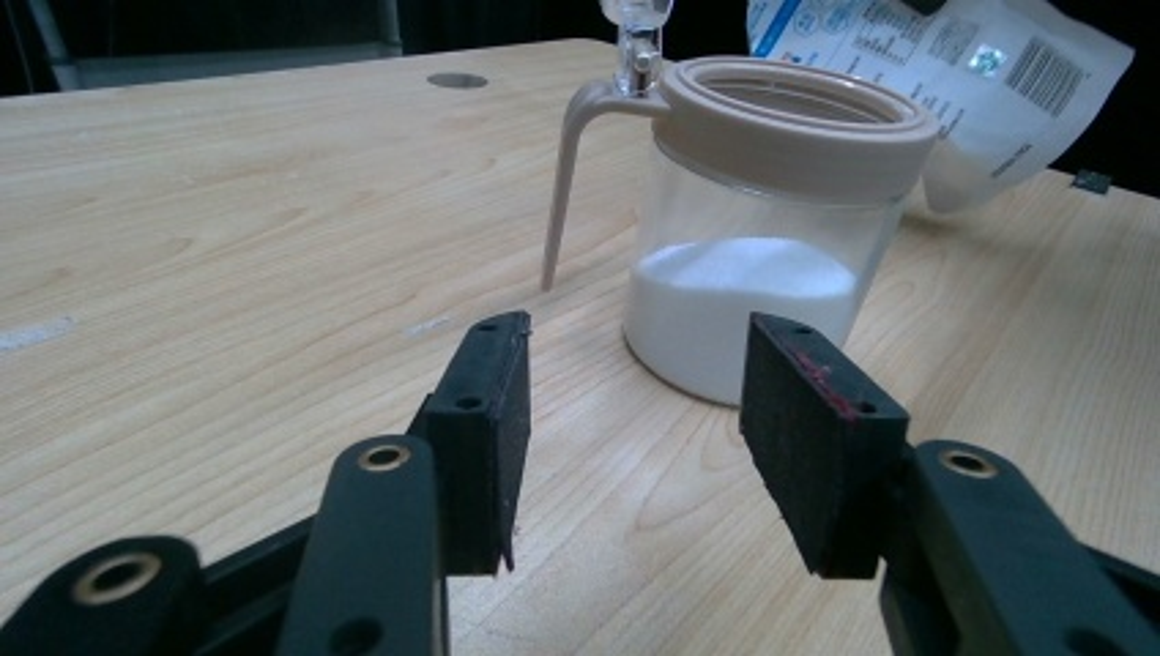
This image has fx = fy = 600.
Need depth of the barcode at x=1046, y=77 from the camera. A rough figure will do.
around 28 centimetres

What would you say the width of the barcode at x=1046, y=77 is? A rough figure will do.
around 3 centimetres

